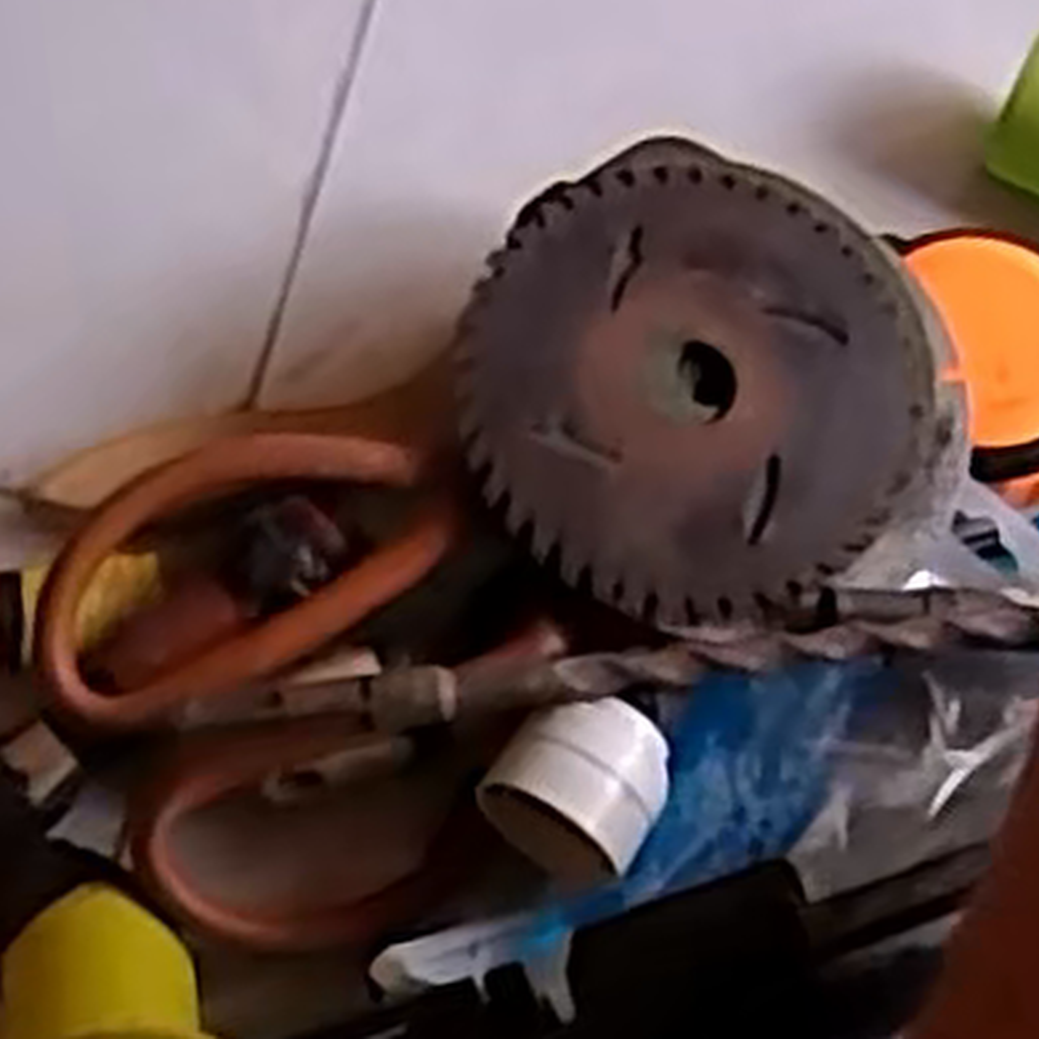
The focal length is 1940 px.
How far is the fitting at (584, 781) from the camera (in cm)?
39.5
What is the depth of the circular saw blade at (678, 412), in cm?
42.7
